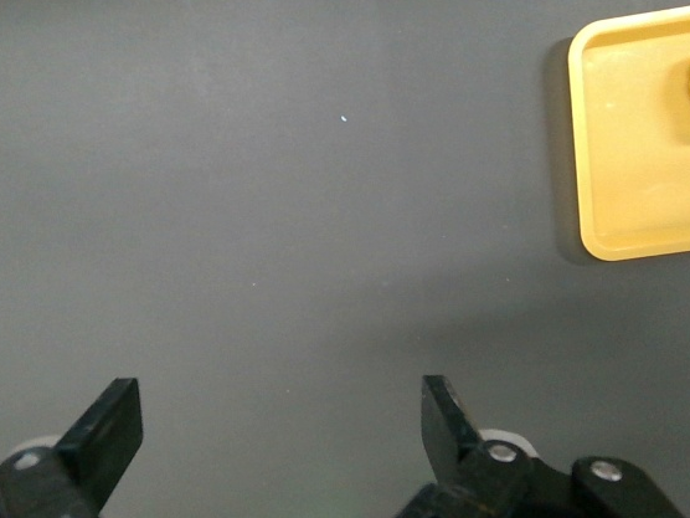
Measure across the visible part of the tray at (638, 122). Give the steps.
Actual size ~ 26.3 cm
Opposite edges: (637, 15), (637, 256)
Apparent size = 256 - 15 = 241 px
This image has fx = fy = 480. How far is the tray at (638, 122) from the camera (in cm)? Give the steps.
Distance from the camera = focal length * actual size / apparent size = 480 * 26.3 / 241 = 52.4 cm
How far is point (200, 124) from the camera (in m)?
0.566
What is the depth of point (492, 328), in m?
0.596
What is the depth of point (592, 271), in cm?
57.8
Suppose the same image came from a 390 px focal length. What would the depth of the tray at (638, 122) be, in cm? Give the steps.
Distance from the camera = focal length * actual size / apparent size = 390 * 26.3 / 241 = 42.6 cm
